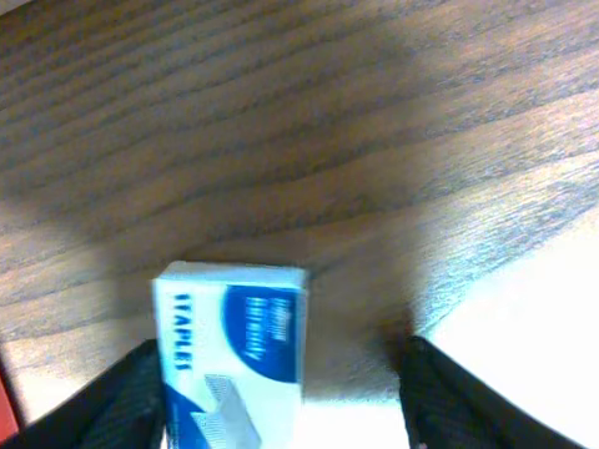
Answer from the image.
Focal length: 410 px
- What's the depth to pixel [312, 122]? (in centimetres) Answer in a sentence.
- Pixel [312, 122] sits 9 centimetres from the camera.
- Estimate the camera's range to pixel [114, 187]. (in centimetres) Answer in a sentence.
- In this image, the depth of pixel [114, 187] is roughly 9 centimetres.
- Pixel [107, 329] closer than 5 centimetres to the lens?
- No.
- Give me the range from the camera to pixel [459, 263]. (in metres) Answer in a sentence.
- Along the camera's viewing axis, pixel [459, 263] is 0.09 metres out.
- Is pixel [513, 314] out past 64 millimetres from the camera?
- Yes.
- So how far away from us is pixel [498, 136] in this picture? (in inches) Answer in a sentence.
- The depth of pixel [498, 136] is 3 inches.
